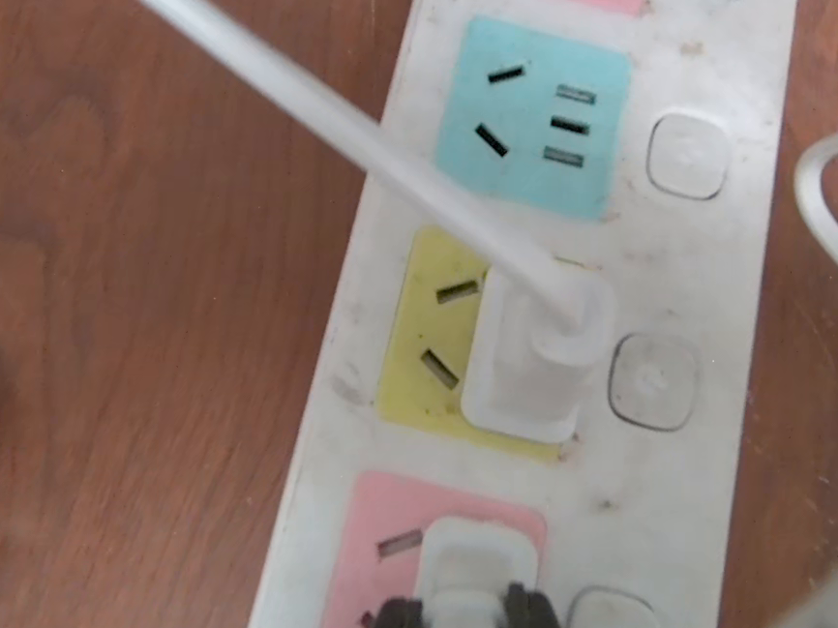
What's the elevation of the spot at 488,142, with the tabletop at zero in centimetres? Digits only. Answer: 3.7
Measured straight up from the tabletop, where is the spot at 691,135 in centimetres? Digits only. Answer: 3.8
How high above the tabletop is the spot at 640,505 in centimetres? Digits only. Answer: 4.1
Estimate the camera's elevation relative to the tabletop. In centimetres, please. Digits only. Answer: 14.6
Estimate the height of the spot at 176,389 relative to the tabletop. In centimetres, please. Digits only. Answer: 0.0
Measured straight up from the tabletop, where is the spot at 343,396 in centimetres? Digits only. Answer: 3.8
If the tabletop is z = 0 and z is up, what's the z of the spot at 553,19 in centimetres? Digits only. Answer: 3.8
